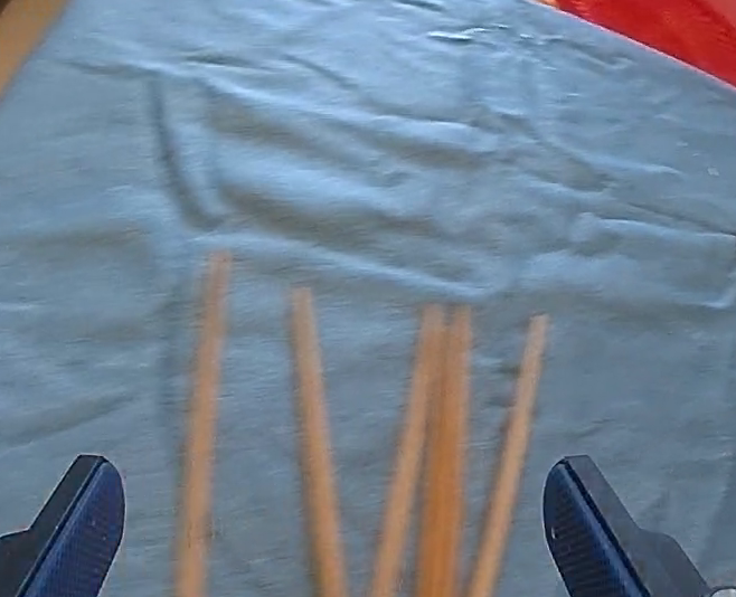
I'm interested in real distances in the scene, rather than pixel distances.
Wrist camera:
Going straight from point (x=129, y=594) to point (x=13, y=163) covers 23 cm.
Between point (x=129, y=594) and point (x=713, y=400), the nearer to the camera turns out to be point (x=129, y=594).
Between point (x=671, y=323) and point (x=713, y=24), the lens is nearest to point (x=671, y=323).
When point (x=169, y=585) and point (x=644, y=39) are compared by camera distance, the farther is point (x=644, y=39).
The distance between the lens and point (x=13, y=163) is 33 cm.
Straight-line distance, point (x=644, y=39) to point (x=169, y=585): 92 cm.
